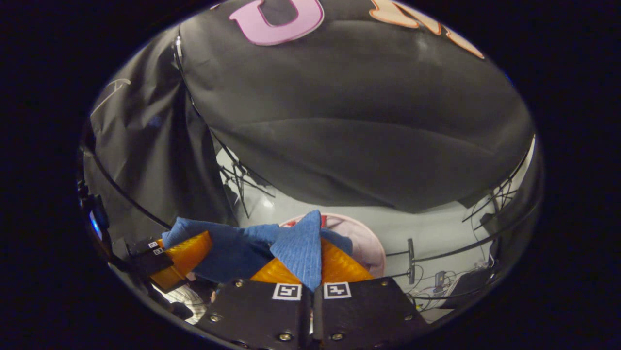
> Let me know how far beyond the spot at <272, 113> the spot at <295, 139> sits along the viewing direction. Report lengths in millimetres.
66 mm
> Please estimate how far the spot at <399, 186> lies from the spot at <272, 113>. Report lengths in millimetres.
567 mm
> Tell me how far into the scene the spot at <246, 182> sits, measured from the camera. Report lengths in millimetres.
914 mm
